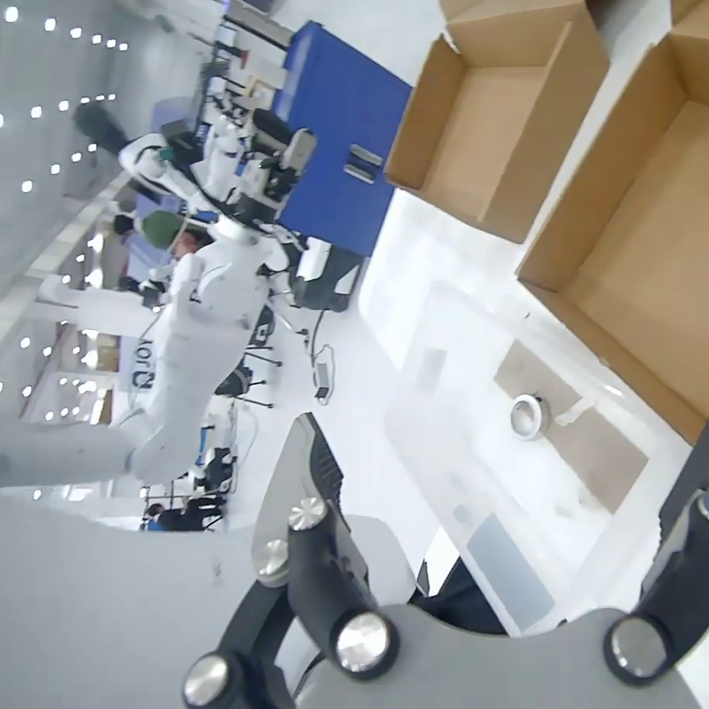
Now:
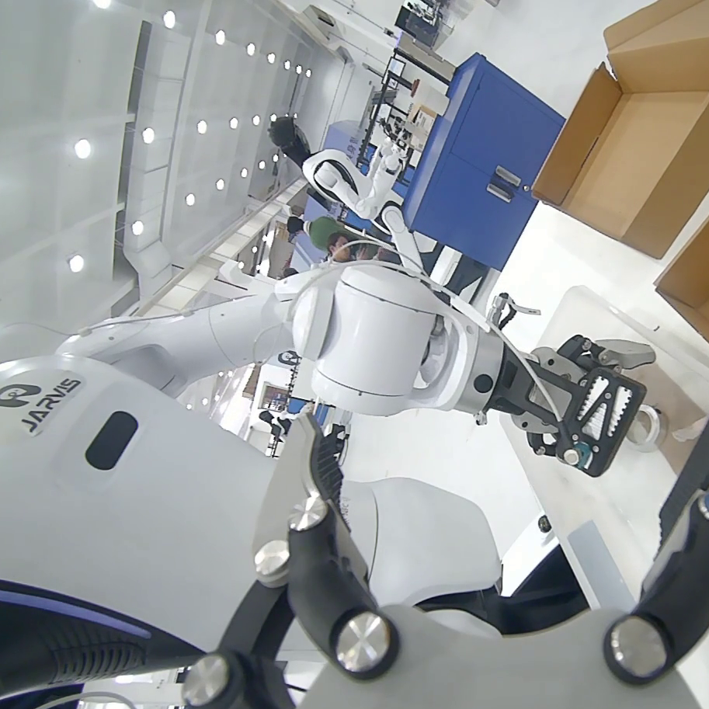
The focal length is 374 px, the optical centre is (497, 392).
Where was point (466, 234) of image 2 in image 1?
[329, 222]
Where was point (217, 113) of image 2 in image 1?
[14, 103]
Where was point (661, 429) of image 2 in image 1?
[543, 416]
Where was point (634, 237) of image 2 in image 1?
[492, 221]
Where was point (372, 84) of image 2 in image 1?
[201, 54]
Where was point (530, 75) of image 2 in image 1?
[380, 46]
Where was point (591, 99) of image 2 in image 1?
[434, 74]
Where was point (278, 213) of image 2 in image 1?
[103, 212]
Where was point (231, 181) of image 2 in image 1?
[40, 180]
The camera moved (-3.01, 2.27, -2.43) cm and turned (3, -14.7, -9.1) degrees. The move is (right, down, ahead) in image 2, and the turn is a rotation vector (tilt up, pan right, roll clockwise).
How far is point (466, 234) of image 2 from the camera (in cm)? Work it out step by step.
In image 1: (329, 222)
Lens distortion: too large to triangulate
Depth by eye ≈ 148.2 cm
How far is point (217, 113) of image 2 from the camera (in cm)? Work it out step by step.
In image 1: (14, 103)
Lens distortion: too large to triangulate
Depth by eye ≈ 450.3 cm
